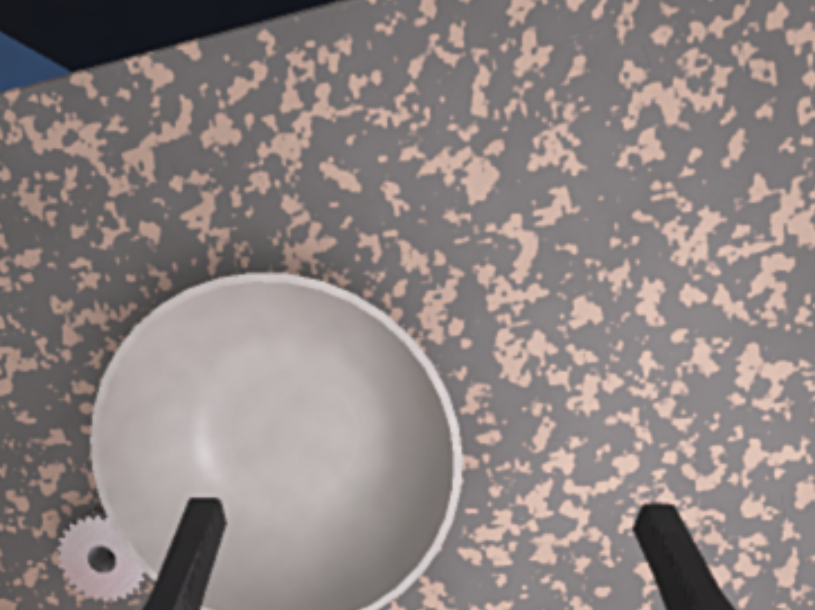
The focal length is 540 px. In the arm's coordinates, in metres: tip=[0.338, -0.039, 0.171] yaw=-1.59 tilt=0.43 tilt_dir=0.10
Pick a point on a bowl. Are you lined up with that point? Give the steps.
Bowl: pixel (280, 449)
Where the gripper would land: (426, 420)
Gap right in the image ≈ -0.064 m
Gap up in the image ≈ -0.020 m
Image right, in the arm's axes = (cos(yaw), sin(yaw)) = (cos(-1.59), sin(-1.59)) = (-0.019, -1.000)
Image up, in the arm's axes = (-sin(yaw), cos(yaw)) = (1.000, -0.019)
Move = gap right * image right + gap up * image up = -0.064 * (-0.019, -1.000) + (-0.020) * (1.000, -0.019) = (-0.019, 0.064) m
Target = tip + move = (0.338, -0.039) + (-0.019, 0.064) = (0.319, 0.025) m
Distance to move = sqrt((-0.019)^2 + 0.064^2) = 0.067 m
Lined up (within 0.02 m)? 0.067 >= 0.02, so no
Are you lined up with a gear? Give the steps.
Gear: pixel (97, 561)
Where the gripper would land: (426, 420)
Gap right in the image ≈ -0.150 m
Gap up in the image ≈ -0.075 m
Image right, in the arm's axes = (cos(yaw), sin(yaw)) = (cos(-1.59), sin(-1.59)) = (-0.019, -1.000)
Image up, in the arm's axes = (-sin(yaw), cos(yaw)) = (1.000, -0.019)
Move = gap right * image right + gap up * image up = -0.150 * (-0.019, -1.000) + (-0.075) * (1.000, -0.019) = (-0.072, 0.151) m
Target = tip + move = (0.338, -0.039) + (-0.072, 0.151) = (0.266, 0.112) m
Distance to move = sqrt((-0.072)^2 + 0.151^2) = 0.167 m
Lined up (within 0.02 m)? 0.167 >= 0.02, so no
